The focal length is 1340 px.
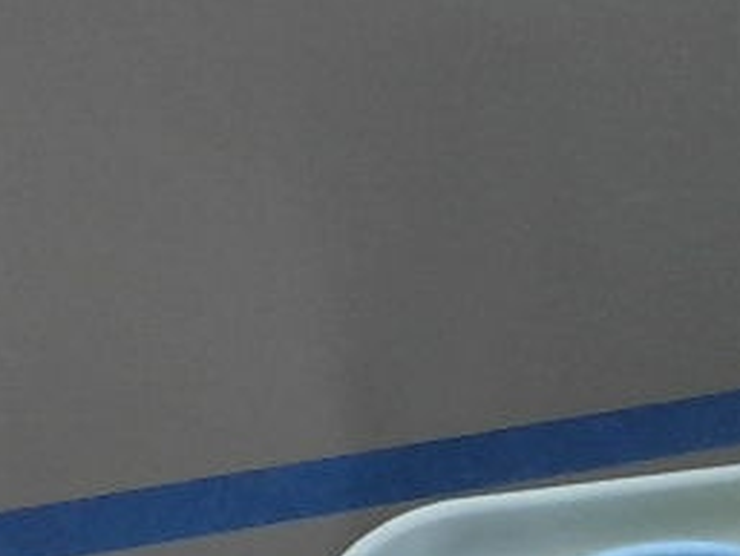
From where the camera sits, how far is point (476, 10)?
0.844 ft

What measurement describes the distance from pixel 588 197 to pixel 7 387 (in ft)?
0.367

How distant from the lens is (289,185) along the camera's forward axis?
0.807ft

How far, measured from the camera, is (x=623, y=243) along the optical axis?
252 millimetres

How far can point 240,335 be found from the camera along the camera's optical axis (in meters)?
0.240

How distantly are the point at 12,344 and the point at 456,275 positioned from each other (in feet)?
0.265

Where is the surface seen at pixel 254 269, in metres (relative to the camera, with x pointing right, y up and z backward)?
(-0.021, 0.002, -0.242)

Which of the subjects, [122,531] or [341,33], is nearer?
[122,531]

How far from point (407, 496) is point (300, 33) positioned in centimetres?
8.8

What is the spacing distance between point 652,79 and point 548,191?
0.101ft

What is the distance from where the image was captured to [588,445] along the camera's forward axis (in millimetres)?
244

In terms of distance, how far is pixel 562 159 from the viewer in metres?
0.254

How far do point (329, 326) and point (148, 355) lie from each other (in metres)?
0.033

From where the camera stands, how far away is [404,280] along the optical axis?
0.245 m

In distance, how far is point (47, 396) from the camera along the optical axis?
0.765ft

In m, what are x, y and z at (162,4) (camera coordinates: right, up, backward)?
(-0.039, 0.051, -0.250)

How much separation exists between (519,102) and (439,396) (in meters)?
0.058

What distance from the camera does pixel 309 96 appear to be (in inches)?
9.84

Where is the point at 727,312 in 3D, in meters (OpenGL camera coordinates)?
(0.066, -0.006, -0.252)
